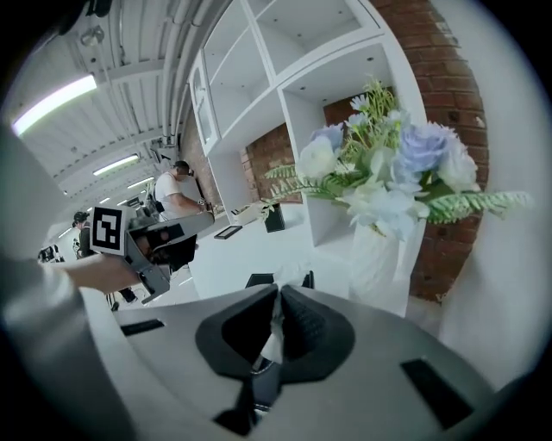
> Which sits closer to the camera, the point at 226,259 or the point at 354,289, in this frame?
the point at 354,289
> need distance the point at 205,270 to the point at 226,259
3.6 inches
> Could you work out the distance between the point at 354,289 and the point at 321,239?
10.1 inches
